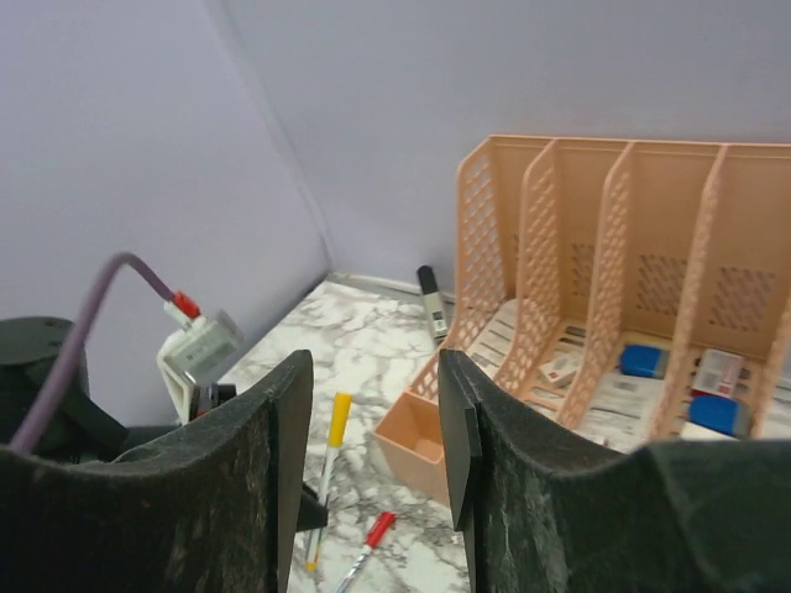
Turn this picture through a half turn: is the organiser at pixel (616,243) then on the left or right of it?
Left
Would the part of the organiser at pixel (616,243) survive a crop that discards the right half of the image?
No
